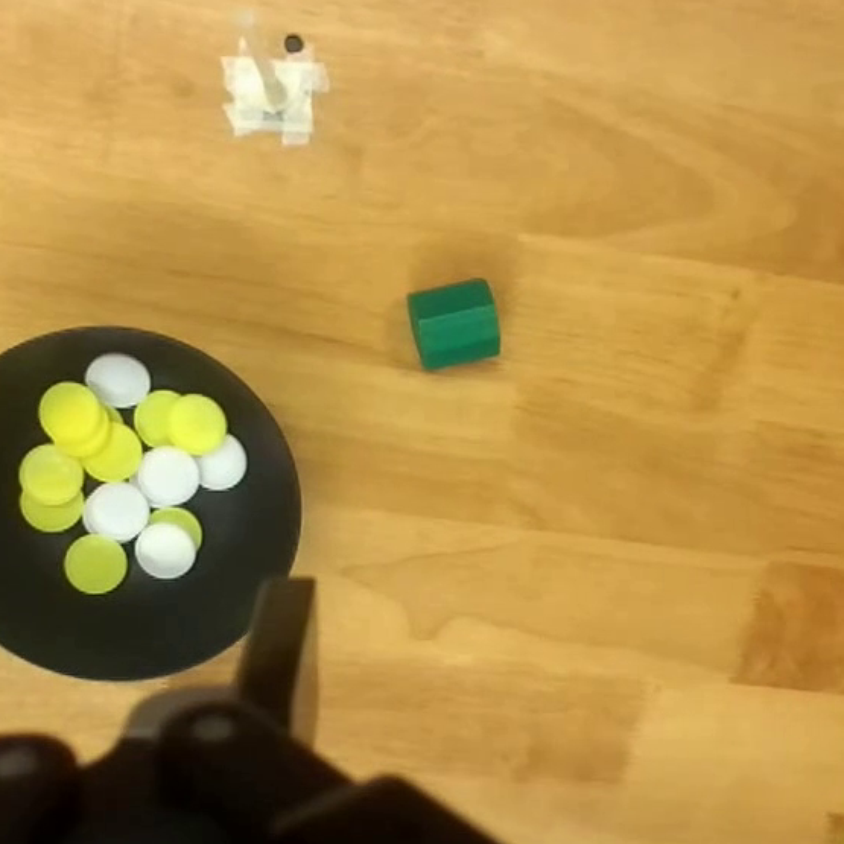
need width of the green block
roughly 3.9 centimetres
